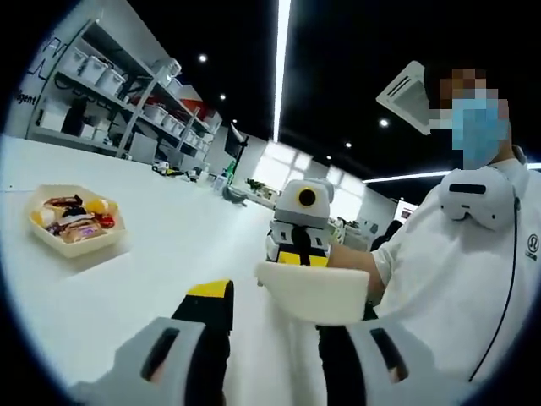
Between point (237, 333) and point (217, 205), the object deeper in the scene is point (217, 205).
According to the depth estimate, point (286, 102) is 11.2 ft from the camera.
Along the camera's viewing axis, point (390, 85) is 4.3 ft out.
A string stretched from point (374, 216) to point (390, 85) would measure 17.4 ft.
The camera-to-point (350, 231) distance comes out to 7.0 ft.
